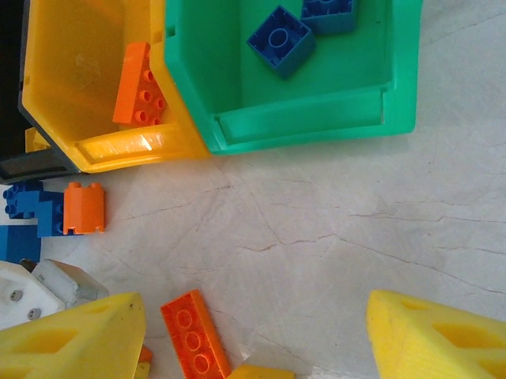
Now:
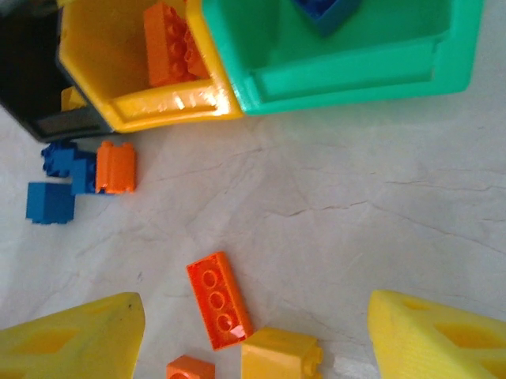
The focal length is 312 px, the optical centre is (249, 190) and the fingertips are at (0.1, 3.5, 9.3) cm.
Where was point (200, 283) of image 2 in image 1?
[175, 323]
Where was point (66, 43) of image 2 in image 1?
[29, 88]
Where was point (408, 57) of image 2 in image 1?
[359, 103]
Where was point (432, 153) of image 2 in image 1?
[389, 187]
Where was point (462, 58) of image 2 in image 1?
[405, 105]
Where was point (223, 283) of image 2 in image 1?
[198, 322]
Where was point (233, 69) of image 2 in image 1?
[198, 114]
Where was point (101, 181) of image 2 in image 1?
[69, 222]
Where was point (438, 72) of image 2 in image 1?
[387, 116]
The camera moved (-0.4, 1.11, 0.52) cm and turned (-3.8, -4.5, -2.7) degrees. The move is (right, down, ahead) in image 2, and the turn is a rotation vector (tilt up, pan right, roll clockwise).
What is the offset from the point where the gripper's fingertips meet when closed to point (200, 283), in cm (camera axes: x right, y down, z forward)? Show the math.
Match in image 1: (175, 323)
Lens distortion: small, but the shift is too small to rely on once the turn is undone
Depth by eye ~ 23.3 cm
Right of the camera = (x - centre x) * depth / focal length = (200 - 249) * 23.3 / 312 = -3.7 cm
Down from the camera = (y - centre y) * depth / focal length = (283 - 190) * 23.3 / 312 = 6.9 cm
From the fingertips = (right, down, depth) - fingertips = (-3.7, 6.9, 23.3) - (0.1, 3.5, 9.3) = (-3.8, 3.4, 14.0) cm
Would closing now pinch that exact spot? no
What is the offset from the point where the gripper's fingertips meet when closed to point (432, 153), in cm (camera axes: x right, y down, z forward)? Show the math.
Match in image 1: (389, 187)
Lens distortion: small
Corrected for the turn = (389, 187) rotated by (3.8, 4.5, 2.7) degrees = (420, 173)
Parallax in y = 173 - 153 = 20 px
Pixels from centre = 173 - 190 = -17 px
Depth = (focal length * move down - pixels from centre * move ahead) / parallax = (312 * 1.11 - (-17) * 0.52) / 20 = (346.32 - (-8.84)) / 20 = 355.16 / 20 = 17.8 cm
Right of the camera ~ 10.6 cm
Down from the camera ~ -2.1 cm
From the fingertips = (right, down, depth) - fingertips = (10.6, -2.1, 17.8) - (0.1, 3.5, 9.3) = (10.5, -5.6, 8.5) cm
Would closing now pinch that exact spot? no
